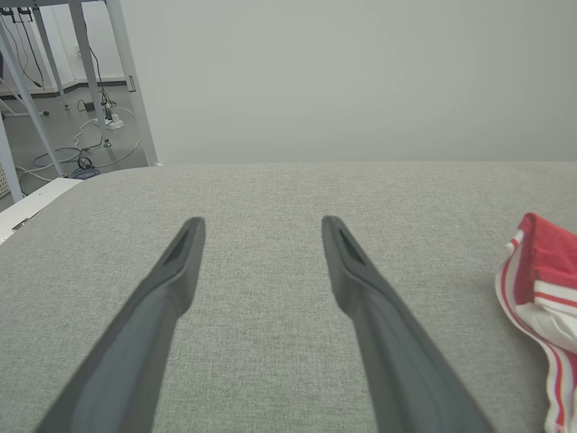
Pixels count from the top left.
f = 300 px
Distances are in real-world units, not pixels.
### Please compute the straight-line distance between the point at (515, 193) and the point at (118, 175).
approximately 55.2 cm

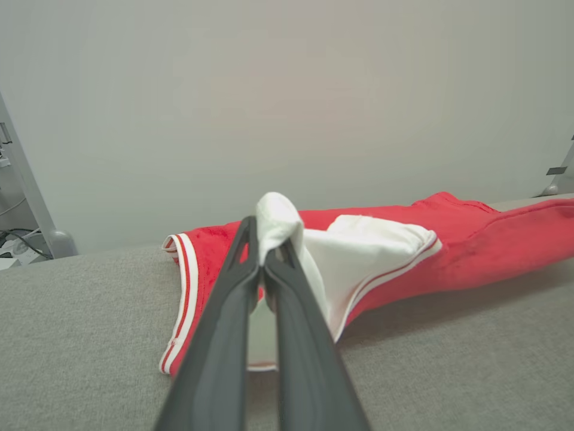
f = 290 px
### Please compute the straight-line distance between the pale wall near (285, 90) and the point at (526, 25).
approximately 44.6 cm

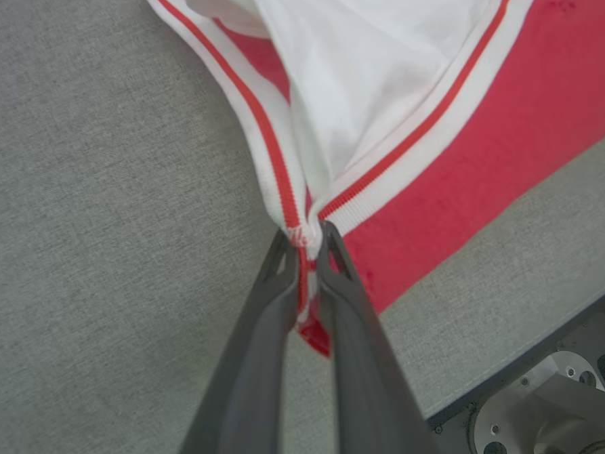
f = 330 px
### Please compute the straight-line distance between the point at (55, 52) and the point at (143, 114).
approximately 5.1 cm

